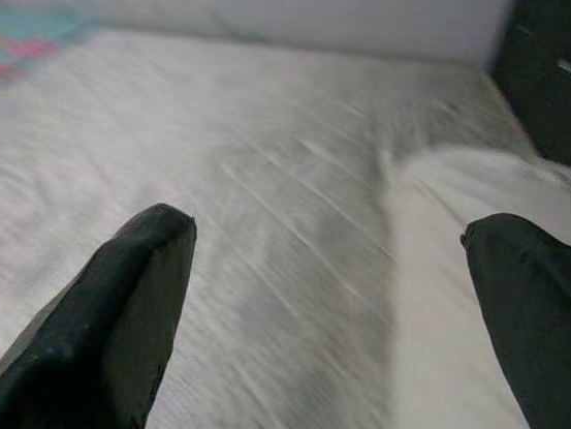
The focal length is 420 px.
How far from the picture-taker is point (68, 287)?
67mm

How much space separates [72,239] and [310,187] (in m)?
0.387

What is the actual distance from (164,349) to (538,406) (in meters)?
0.071

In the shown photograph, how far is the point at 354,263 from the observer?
0.616m

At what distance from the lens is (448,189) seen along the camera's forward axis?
0.528 meters

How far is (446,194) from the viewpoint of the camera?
20.49 inches

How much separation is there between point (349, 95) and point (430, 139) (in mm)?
247

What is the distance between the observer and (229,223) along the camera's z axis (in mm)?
664

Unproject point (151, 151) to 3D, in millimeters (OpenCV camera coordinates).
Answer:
(-257, -121, 814)

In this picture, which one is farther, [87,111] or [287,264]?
[87,111]

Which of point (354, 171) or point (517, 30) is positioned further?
point (517, 30)

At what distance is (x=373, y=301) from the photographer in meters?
0.565

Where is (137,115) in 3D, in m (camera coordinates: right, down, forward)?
(-0.321, -0.216, 0.922)

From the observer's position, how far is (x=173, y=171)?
769mm

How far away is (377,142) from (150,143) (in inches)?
18.26

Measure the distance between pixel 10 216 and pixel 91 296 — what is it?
71.4cm

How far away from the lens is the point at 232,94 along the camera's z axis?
1.018 m

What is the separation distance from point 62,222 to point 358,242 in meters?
0.456

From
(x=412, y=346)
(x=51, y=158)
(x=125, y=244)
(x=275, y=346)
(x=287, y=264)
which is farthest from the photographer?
(x=51, y=158)

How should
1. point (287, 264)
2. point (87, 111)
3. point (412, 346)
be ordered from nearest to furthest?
1. point (412, 346)
2. point (287, 264)
3. point (87, 111)

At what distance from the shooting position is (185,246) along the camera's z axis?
0.315 feet

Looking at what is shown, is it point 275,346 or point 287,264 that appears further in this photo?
point 287,264

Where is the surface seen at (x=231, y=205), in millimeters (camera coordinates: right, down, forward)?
(-89, -15, 701)
